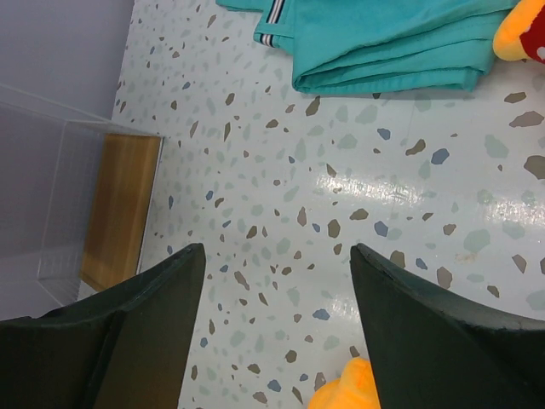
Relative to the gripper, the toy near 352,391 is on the right.
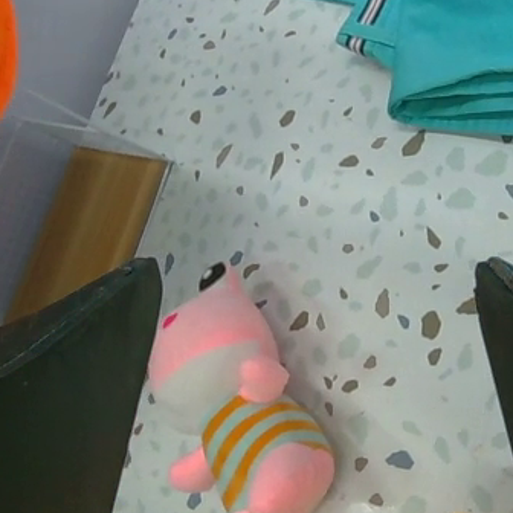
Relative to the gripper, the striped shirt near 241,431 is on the left.
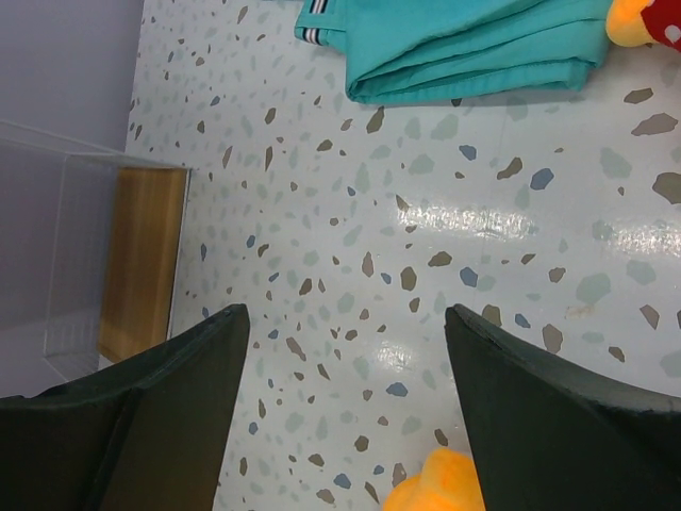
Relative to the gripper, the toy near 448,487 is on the right.
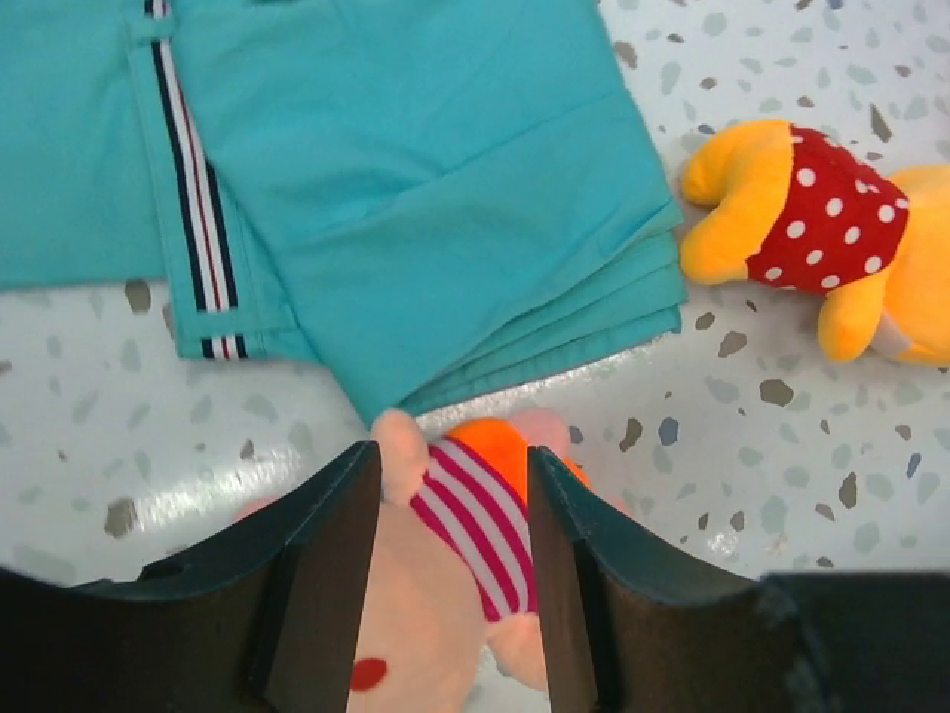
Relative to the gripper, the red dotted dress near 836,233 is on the right.
